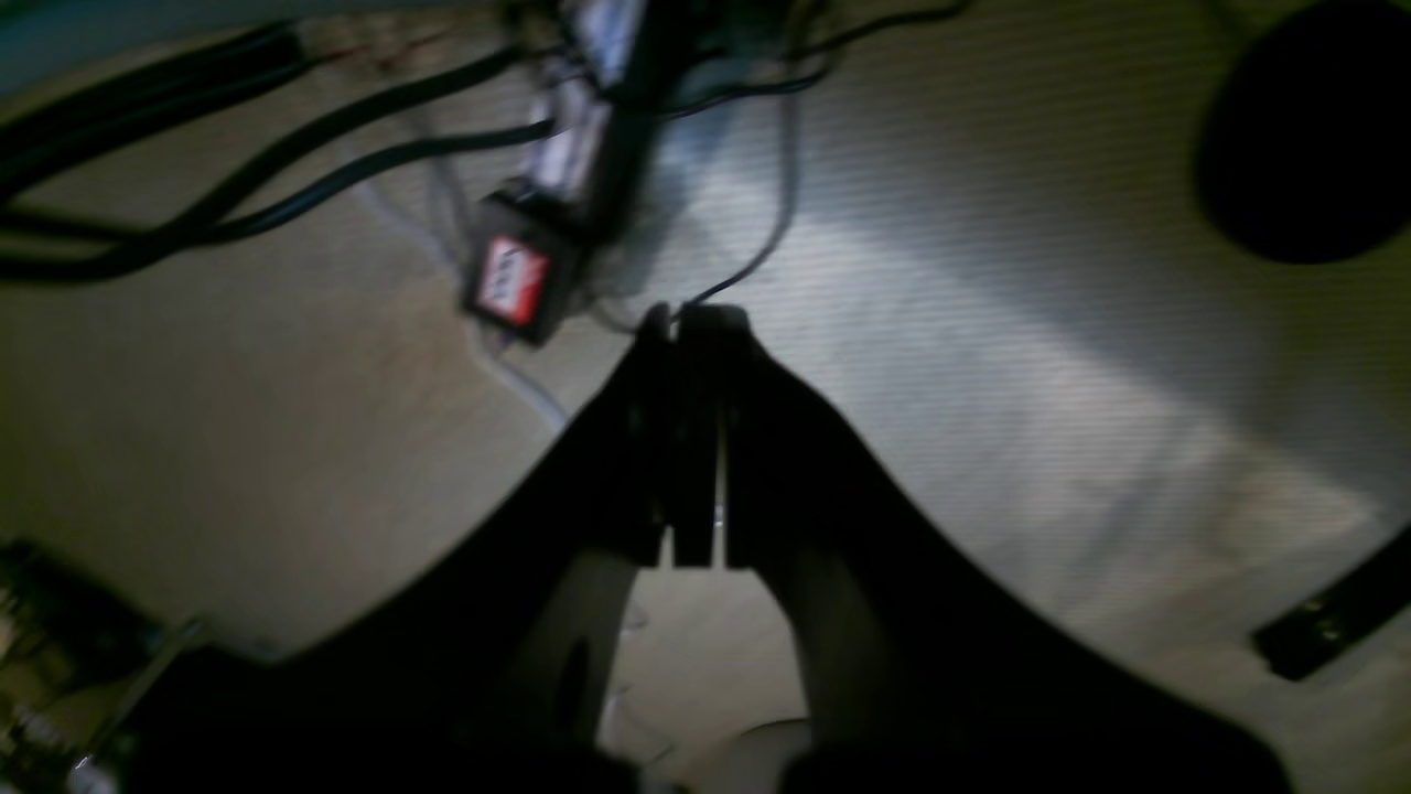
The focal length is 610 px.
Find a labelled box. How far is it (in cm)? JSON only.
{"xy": [513, 280], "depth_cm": 53.2}
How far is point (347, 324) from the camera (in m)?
0.67
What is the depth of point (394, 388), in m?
0.71
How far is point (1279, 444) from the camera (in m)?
0.54
